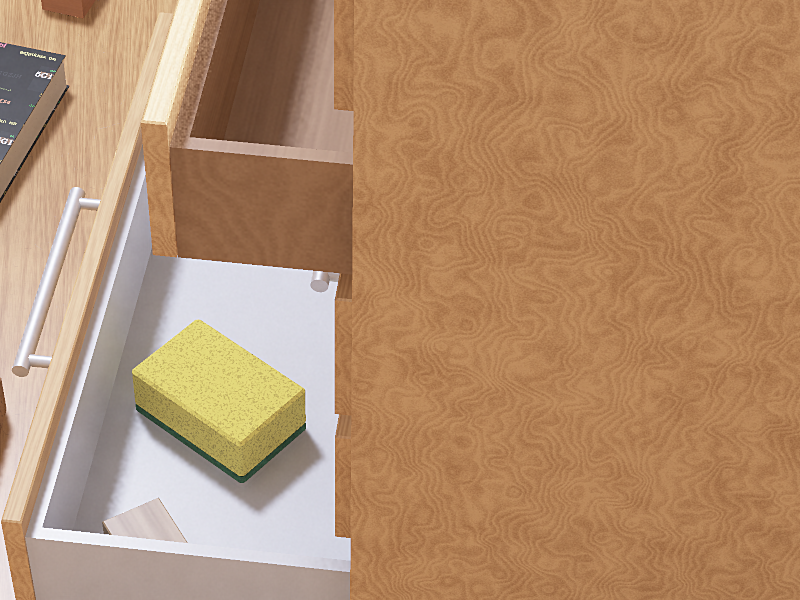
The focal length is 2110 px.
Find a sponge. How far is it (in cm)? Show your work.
Pixel: (219, 400)
Endpoints: (154, 353), (286, 445)
Span in the image = sqrt((286 - 154)^2 + (445 - 353)^2) = 161 px
Physical span ≈ 10.4 cm
Distance from the camera = focal length * physical span / span in the image = 2110 * 10.4 / 161 = 136.3 cm
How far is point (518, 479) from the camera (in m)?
1.09
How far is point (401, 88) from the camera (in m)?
0.91
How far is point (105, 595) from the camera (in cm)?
124.9
